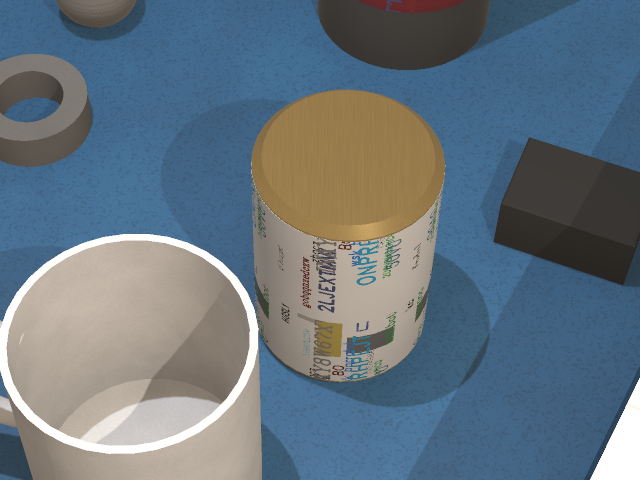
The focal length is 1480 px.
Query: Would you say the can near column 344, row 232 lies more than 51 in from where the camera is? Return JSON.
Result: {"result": false}
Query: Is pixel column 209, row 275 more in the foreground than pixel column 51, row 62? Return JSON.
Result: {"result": true}
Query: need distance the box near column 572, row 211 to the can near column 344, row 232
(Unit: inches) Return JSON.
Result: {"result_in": 5.8}
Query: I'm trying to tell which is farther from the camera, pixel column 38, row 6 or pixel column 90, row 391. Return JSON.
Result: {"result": "pixel column 38, row 6"}
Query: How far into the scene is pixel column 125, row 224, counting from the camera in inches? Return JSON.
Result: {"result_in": 26.7}
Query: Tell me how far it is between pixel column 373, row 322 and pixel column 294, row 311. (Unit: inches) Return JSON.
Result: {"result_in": 1.3}
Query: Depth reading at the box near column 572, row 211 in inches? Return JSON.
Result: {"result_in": 25.5}
